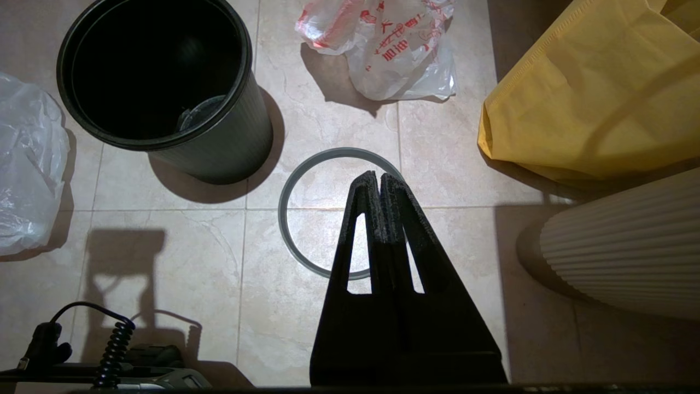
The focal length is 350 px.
Quick one: depth of point (208, 49)?
A. 126.4 cm B. 262.3 cm C. 29.4 cm D. 61.0 cm
D
Need depth of point (499, 263) from the camera.
A. 66.3 cm B. 33.8 cm
A
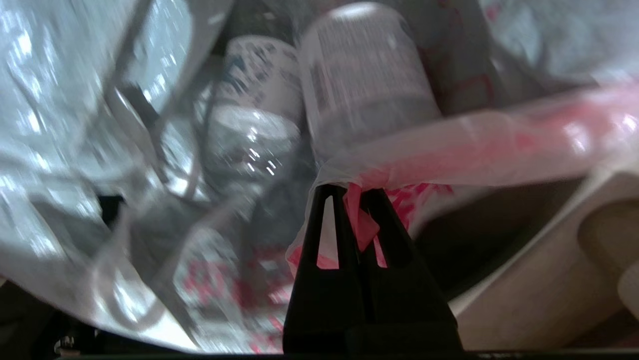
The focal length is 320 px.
Quick one: depth of point (564, 235)?
A. 10.4 cm B. 18.7 cm C. 33.5 cm D. 60.1 cm
D
Need depth of point (607, 217) from the camera.
A. 31.9 cm B. 87.7 cm C. 52.9 cm
C
